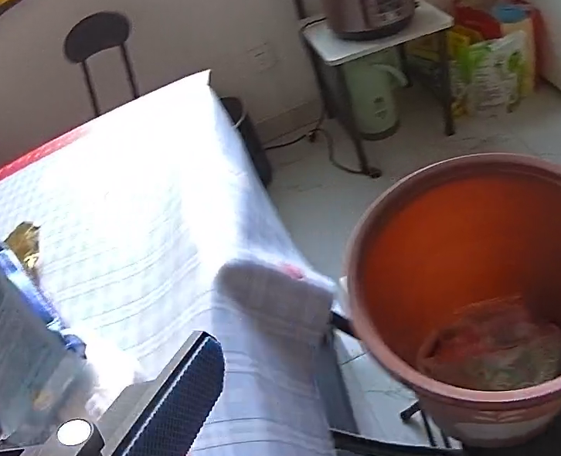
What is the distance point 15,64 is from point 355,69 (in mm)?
1147

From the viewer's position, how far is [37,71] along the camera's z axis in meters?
1.393

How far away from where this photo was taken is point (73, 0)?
4.215 feet

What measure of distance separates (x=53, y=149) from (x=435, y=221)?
63.5cm

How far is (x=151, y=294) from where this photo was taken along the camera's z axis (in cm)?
42.5

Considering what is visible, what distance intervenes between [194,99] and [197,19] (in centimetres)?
93.0

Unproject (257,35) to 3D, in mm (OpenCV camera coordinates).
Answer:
(-102, -643, 1529)

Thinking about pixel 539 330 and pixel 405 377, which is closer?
pixel 405 377

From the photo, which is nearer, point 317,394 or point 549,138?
point 317,394

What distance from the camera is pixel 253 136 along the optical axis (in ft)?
5.061

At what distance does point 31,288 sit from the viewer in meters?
0.377

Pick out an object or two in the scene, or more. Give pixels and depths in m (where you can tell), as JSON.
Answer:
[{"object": "carton", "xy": [2, 339]}, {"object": "black stool", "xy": [539, 455], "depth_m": 0.464}]

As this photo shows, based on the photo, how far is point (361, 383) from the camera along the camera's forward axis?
105.9cm

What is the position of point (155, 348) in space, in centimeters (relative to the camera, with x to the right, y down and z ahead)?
(-10.7, 9.7, 37.7)

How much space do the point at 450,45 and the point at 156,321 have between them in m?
1.363

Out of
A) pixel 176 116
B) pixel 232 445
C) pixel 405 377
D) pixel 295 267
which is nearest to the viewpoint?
pixel 232 445

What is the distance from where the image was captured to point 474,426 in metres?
0.405

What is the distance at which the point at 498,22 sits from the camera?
1.373 metres
